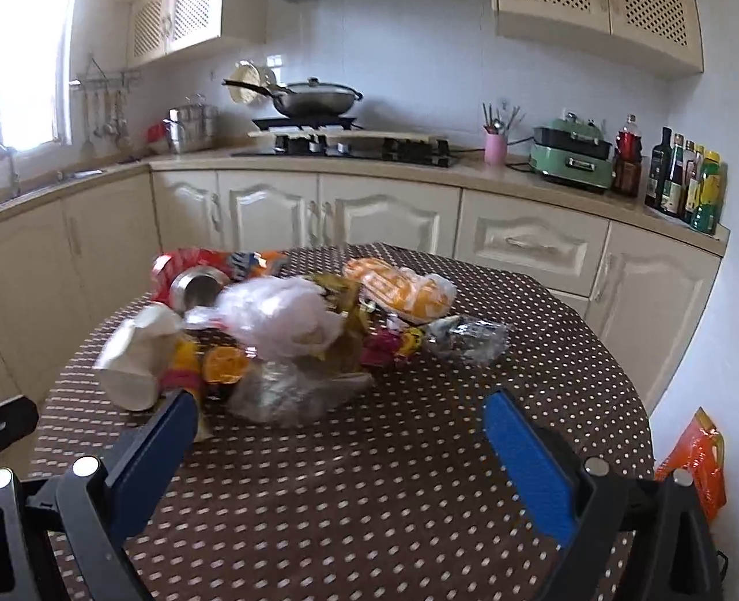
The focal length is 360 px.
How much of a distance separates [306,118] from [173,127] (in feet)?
2.607

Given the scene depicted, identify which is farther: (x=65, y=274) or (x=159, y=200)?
(x=159, y=200)

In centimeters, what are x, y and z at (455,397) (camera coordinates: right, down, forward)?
(6.8, 7.5, 26.7)

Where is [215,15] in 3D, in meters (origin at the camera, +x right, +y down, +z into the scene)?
(-0.631, -1.225, 1.056)

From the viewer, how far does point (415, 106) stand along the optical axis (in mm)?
1289

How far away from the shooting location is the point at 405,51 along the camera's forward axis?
1.193 meters

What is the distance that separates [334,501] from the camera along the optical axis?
185 millimetres

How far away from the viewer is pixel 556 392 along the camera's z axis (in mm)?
273

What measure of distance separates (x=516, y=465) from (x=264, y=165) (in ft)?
3.596

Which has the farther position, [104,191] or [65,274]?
[104,191]

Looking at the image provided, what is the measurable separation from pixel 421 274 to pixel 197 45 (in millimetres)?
1579

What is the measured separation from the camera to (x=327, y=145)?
1.106 metres

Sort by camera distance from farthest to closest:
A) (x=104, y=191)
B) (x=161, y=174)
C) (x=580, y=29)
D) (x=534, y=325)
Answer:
(x=161, y=174), (x=104, y=191), (x=580, y=29), (x=534, y=325)

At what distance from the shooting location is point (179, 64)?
4.842 ft

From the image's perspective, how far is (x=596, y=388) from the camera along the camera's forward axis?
0.275 meters

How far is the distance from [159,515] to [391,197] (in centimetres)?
89.6

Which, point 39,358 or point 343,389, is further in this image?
point 39,358

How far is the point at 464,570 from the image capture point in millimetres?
145

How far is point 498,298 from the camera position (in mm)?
428

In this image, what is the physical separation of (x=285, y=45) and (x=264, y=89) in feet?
1.790

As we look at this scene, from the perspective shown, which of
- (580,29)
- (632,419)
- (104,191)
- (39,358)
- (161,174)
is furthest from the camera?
(161,174)

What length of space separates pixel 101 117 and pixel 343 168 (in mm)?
1486

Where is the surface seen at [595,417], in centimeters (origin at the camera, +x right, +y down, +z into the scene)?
(19.2, 9.8, 24.5)
